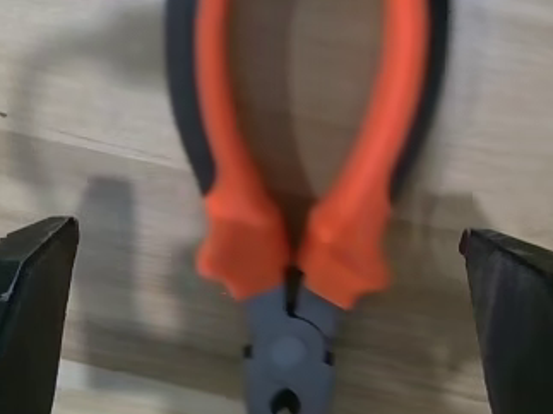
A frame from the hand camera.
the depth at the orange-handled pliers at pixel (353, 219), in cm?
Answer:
14.4 cm.
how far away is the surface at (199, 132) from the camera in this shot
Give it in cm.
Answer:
14.4 cm.
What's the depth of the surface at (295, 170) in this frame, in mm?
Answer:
159 mm.
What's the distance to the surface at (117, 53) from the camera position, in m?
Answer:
0.152 m.
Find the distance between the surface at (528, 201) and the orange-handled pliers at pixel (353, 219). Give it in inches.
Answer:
1.8 in.
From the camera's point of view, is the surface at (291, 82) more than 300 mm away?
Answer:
No.
